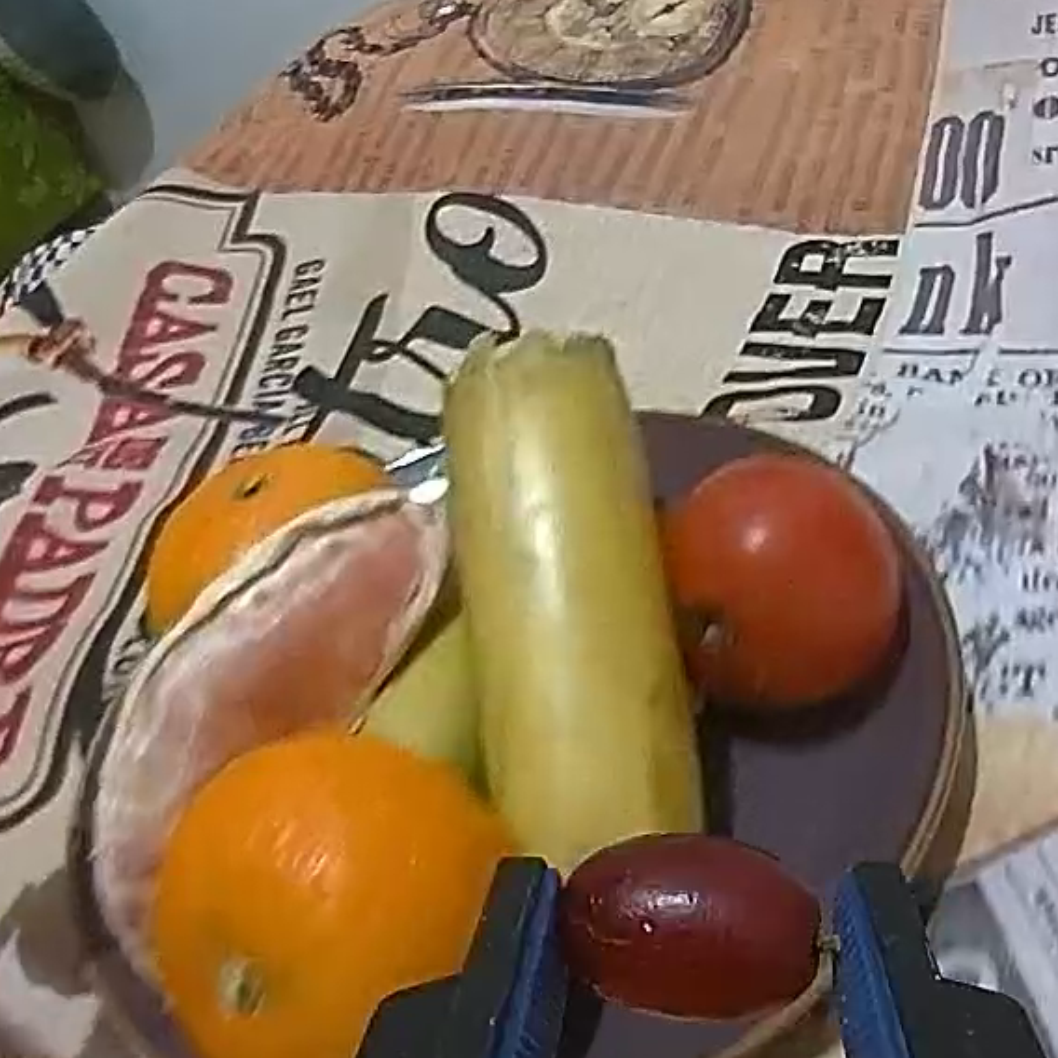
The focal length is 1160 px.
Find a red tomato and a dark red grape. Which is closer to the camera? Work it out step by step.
Red tomato: pixel (781, 583), depth ≈ 20.5 cm
Dark red grape: pixel (695, 921), depth ≈ 11.4 cm
Comparison: 11.4 < 20.5
Answer: dark red grape
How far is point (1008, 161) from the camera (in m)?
0.392
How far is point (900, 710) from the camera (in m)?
0.212
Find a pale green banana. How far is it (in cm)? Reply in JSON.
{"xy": [565, 623], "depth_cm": 19.3}
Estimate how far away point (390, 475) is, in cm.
24.9
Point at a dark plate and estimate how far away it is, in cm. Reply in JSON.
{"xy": [908, 729], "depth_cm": 20.8}
